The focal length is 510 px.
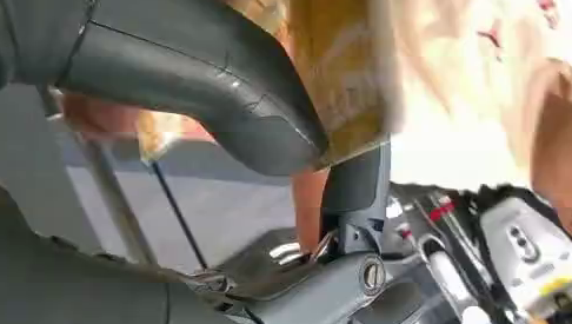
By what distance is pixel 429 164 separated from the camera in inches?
25.97

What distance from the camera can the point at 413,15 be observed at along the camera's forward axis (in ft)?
2.15

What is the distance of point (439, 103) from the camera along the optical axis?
639 mm

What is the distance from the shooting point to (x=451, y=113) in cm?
63.5

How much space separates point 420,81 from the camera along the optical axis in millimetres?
649
